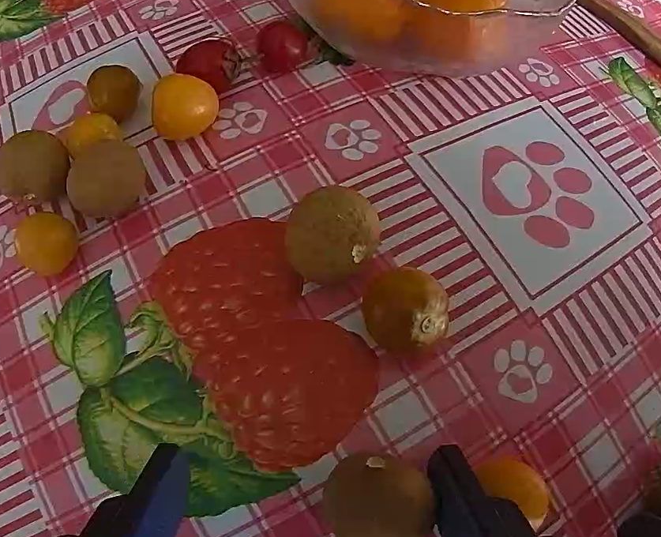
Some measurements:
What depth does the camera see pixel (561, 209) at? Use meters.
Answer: about 0.158 meters
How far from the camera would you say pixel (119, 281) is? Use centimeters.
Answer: about 13.9 centimeters
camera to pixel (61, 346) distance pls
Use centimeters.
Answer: about 12.9 centimeters
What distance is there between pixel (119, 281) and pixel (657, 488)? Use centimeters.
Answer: about 17.9 centimeters
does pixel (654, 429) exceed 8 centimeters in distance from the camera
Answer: yep
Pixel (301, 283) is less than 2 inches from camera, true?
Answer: nope
